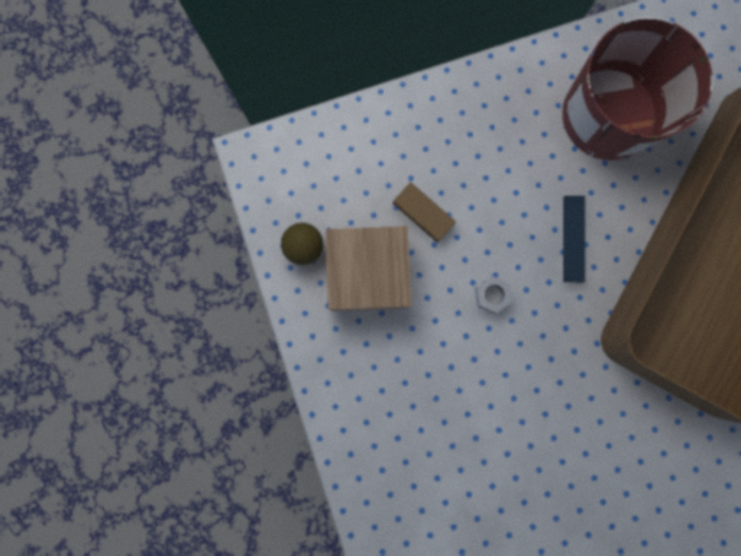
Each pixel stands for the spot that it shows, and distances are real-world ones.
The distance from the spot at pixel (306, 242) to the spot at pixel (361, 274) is 2.5 inches.
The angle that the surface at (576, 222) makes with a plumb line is 90°.
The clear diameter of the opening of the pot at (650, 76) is 4.3 inches.
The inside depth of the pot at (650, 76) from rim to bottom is 3.6 inches.
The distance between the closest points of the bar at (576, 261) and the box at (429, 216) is 4.4 inches.
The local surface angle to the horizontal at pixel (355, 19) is 90°.
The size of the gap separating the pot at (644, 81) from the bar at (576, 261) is 1.7 inches.
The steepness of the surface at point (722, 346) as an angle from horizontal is 0°.
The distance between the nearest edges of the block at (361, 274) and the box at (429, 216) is 0.6 inches.
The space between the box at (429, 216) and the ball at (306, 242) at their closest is 3.2 inches.
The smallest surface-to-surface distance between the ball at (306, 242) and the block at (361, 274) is 0.2 inches.
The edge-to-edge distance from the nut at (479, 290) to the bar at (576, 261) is 2.3 inches.
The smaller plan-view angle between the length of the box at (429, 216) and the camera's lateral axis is 42°.
